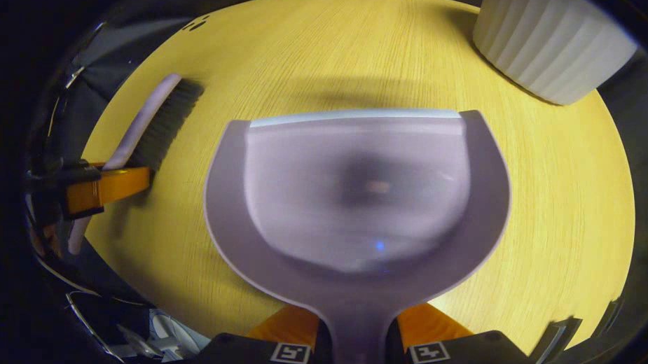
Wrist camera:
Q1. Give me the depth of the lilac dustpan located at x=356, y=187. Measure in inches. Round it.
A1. Estimated at 6 in.

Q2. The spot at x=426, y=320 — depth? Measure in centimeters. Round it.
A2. It's 8 cm away.

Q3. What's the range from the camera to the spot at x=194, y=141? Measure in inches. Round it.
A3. About 8 in from the camera.

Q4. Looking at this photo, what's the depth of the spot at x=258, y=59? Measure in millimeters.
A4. It's about 235 mm away.

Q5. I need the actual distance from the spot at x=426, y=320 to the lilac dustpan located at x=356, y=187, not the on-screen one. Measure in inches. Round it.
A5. My estimate is 4 in.

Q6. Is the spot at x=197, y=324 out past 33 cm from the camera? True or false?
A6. False.

